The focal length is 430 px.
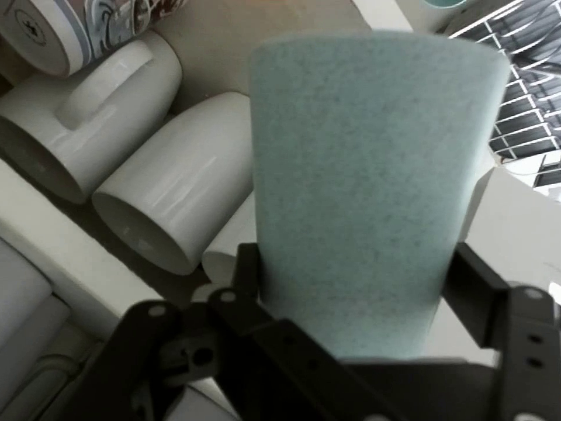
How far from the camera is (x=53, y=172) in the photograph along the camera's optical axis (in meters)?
0.328

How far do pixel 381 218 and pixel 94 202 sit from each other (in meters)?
0.265

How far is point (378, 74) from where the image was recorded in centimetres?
10.7

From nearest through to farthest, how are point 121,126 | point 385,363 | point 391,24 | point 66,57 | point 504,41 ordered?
1. point 385,363
2. point 66,57
3. point 391,24
4. point 121,126
5. point 504,41

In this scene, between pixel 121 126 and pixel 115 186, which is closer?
pixel 115 186

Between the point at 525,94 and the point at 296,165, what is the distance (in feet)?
2.445

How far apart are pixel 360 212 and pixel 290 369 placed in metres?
0.054

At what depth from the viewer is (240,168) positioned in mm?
346

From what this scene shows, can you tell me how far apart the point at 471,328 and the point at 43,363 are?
351 mm

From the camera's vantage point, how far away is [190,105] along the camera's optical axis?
429 millimetres

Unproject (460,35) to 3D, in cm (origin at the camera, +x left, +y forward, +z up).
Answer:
(-29.4, 70.9, 28.6)

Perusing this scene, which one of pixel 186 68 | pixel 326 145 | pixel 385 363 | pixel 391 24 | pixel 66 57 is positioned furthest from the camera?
pixel 186 68

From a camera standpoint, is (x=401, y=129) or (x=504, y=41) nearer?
(x=401, y=129)

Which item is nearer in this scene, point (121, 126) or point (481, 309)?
point (481, 309)

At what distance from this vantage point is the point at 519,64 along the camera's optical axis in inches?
27.12

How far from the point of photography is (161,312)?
11.0 cm

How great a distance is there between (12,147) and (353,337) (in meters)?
0.317

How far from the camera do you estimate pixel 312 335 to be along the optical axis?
14.3 centimetres

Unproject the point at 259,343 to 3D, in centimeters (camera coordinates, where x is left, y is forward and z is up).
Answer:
(0.5, 9.3, -2.9)

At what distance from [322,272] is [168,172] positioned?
20.9 cm

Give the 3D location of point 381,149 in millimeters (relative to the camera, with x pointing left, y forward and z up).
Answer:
(-27, 115, 16)

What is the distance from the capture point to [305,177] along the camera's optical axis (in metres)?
0.124

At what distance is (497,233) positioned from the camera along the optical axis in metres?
0.270
